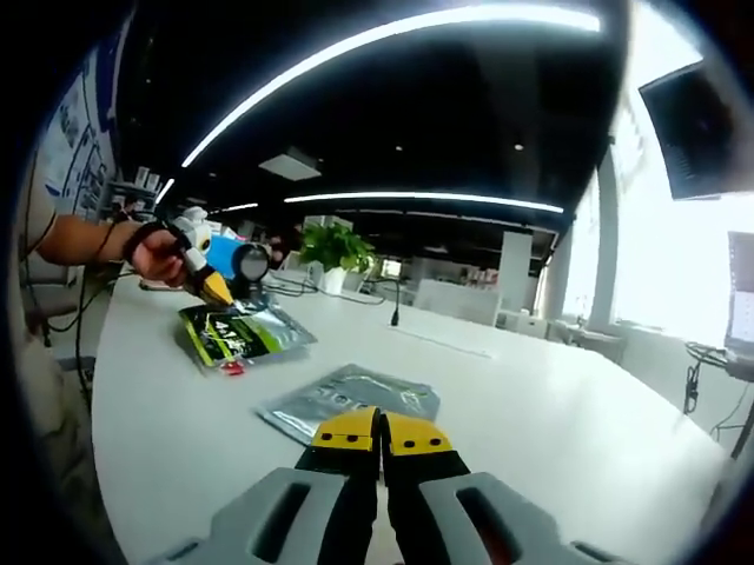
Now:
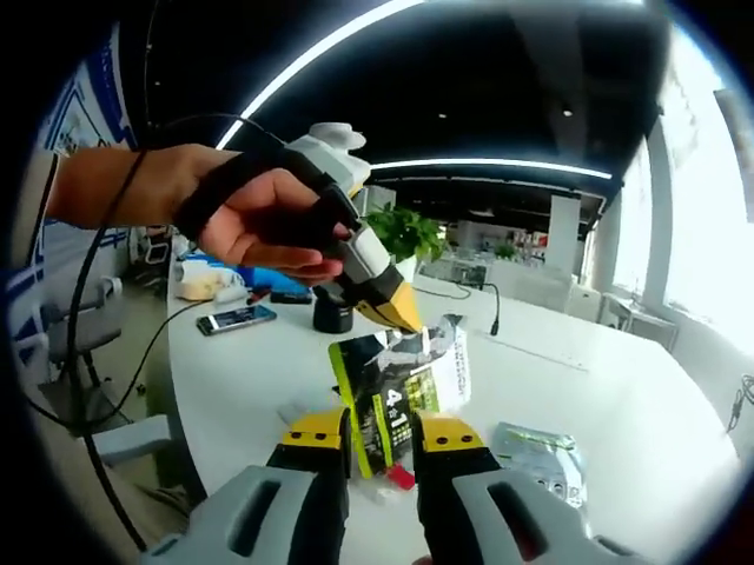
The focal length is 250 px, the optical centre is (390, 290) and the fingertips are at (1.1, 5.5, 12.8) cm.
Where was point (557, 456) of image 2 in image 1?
[402, 395]
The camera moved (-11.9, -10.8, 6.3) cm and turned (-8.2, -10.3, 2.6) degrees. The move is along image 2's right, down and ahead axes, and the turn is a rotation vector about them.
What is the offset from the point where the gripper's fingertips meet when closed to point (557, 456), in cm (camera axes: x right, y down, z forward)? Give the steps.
In image 1: (402, 395)
Lens distortion: too large to triangulate
Estimated depth ≈ 17.5 cm
Right of the camera ≈ 17.7 cm
Down from the camera ≈ 17.7 cm
From the fingertips = (right, down, depth) − fingertips = (17.7, 17.7, 17.5) − (1.1, 5.5, 12.8) = (16.6, 12.2, 4.7) cm
Would the fingertips close on that exact spot? no
